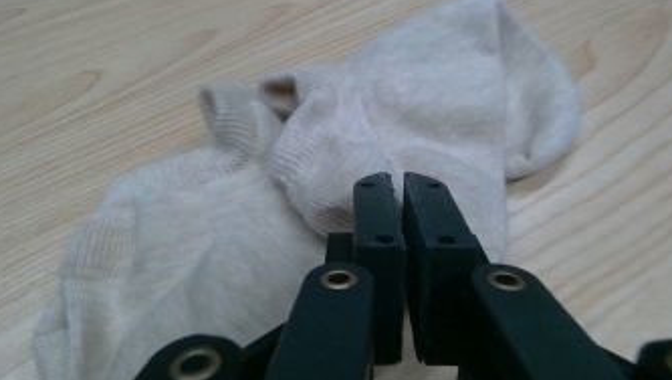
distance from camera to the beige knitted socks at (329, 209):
10.1 cm.
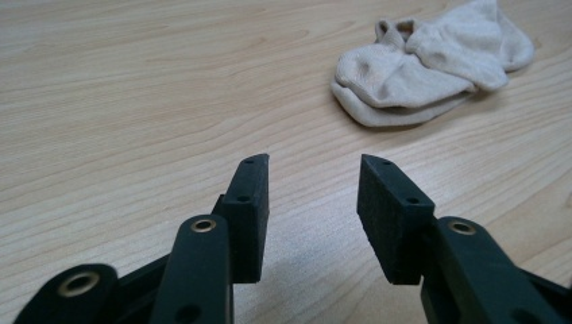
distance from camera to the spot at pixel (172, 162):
16.0 cm.
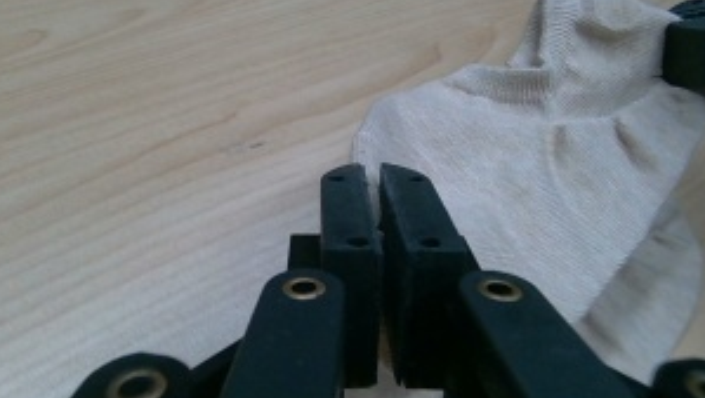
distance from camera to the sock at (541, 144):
16.0 cm.
